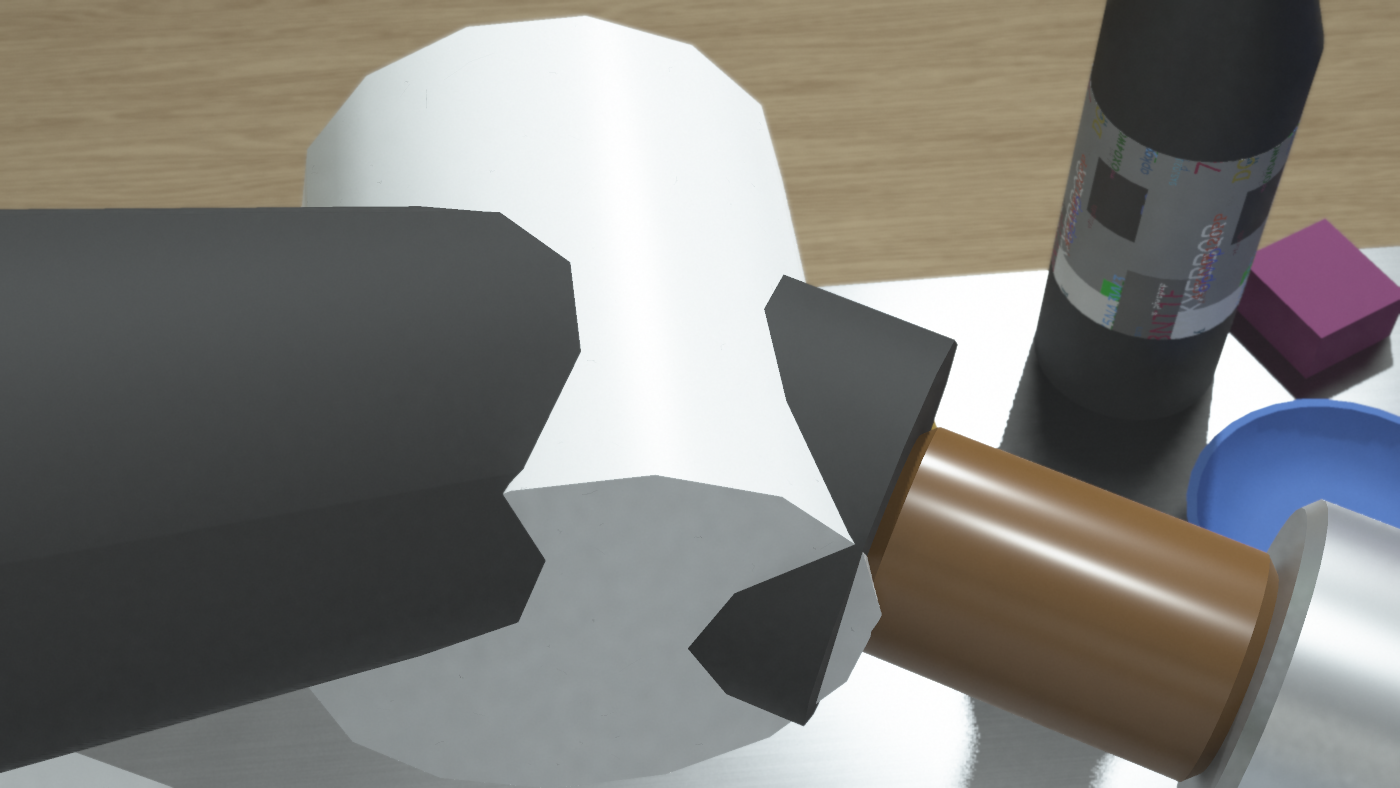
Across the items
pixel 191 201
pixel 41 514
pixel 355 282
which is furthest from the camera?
pixel 191 201

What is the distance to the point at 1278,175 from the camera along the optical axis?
1.835 feet

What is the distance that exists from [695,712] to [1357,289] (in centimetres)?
33.8

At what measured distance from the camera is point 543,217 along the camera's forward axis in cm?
36.8

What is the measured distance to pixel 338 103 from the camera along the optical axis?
175.6 cm

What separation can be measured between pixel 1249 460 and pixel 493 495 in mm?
346

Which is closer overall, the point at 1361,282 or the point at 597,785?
the point at 597,785

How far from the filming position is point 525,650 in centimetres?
36.8

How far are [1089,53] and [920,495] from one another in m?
1.503

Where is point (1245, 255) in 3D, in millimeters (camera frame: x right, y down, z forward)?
(161, -41, 580)

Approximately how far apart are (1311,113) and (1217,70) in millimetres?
1317

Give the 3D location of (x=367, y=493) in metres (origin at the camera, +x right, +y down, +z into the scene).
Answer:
(-0.051, 0.015, 0.301)

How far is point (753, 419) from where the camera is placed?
350mm

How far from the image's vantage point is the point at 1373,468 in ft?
1.994

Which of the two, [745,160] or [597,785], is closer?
[745,160]

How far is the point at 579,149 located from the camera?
37.9 centimetres

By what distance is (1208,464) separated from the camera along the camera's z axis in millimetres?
595

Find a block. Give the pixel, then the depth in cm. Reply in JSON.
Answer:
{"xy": [1318, 298], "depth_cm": 63.5}
